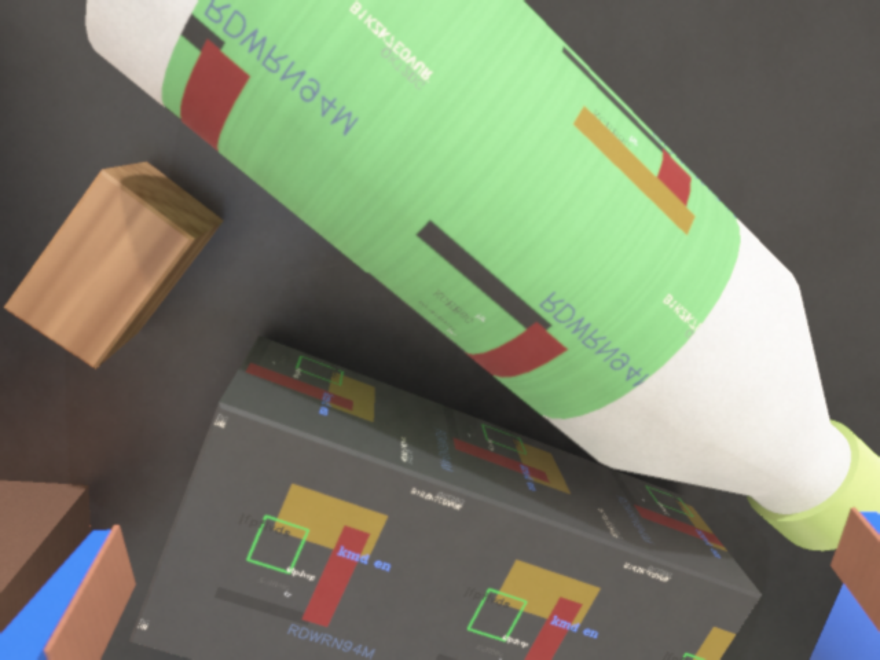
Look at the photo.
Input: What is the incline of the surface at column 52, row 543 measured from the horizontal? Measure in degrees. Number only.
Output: 90
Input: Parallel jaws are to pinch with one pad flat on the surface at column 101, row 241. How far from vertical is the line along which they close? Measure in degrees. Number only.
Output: 0
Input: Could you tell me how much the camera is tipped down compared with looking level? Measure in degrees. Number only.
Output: 72
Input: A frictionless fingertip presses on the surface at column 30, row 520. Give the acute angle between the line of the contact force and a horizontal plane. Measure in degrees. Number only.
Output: 0
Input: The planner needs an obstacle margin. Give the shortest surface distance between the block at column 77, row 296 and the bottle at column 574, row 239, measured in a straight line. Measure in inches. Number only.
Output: 0.7
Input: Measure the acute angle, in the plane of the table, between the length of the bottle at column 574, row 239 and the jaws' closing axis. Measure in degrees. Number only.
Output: 42
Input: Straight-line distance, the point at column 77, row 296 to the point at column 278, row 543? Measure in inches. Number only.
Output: 2.7
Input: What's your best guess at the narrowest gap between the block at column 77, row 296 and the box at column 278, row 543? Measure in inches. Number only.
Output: 1.0
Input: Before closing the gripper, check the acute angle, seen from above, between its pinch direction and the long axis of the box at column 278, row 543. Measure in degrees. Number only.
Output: 24
